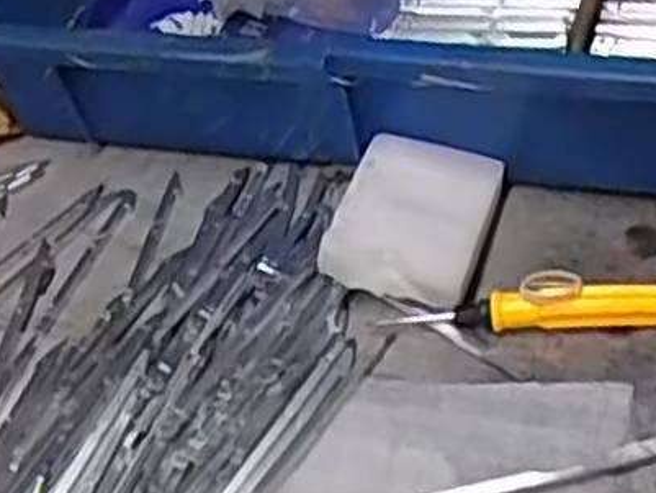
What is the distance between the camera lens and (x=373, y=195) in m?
0.471

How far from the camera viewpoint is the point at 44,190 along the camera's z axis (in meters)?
0.569

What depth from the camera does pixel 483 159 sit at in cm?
49.4

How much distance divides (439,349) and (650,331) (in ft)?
0.267

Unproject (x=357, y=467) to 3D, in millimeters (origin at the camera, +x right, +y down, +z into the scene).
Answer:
(11, 78, 415)

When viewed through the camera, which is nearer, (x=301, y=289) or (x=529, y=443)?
(x=529, y=443)

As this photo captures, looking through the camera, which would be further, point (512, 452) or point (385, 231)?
point (385, 231)

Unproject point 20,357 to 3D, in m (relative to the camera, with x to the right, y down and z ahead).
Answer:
(-0.124, 0.044, 0.487)

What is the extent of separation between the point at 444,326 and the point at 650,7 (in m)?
0.164

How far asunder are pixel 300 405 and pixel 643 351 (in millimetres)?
130

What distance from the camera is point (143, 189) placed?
1.832 ft

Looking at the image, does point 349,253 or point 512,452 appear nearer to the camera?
point 512,452

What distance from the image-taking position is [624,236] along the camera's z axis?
1.560 feet

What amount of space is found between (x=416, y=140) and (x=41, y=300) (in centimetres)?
17.6

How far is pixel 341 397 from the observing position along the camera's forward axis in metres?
0.439

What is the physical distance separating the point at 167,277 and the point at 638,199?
205 millimetres

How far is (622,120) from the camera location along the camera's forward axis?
44.5 centimetres

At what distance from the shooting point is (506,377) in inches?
16.97

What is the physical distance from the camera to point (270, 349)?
0.451m

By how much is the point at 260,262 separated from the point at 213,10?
0.210m

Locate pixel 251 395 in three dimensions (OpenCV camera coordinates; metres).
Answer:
(-0.028, 0.055, 0.437)
